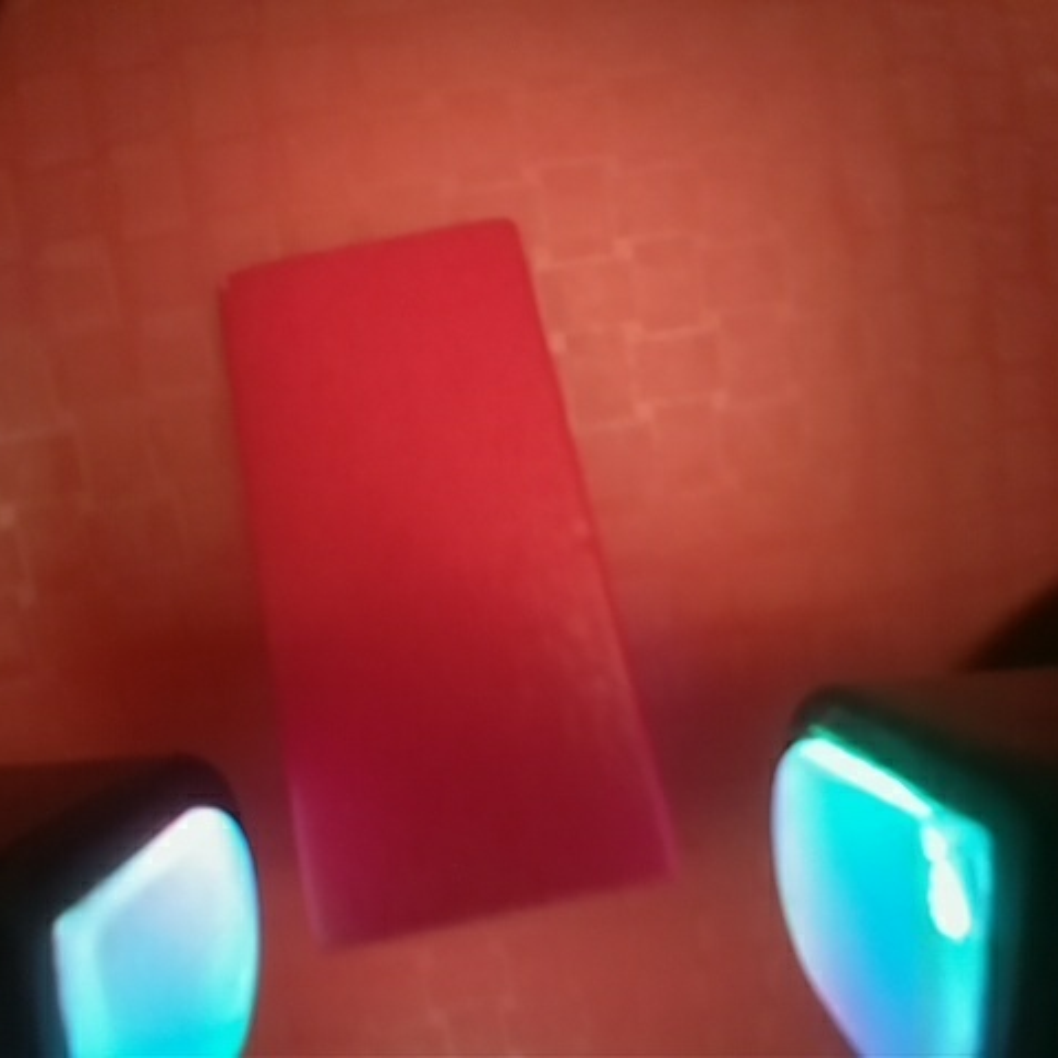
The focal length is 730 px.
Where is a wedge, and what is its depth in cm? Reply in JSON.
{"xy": [433, 576], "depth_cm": 6.0}
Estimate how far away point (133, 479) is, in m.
0.070
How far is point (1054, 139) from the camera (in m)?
0.078
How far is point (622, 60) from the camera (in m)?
0.071
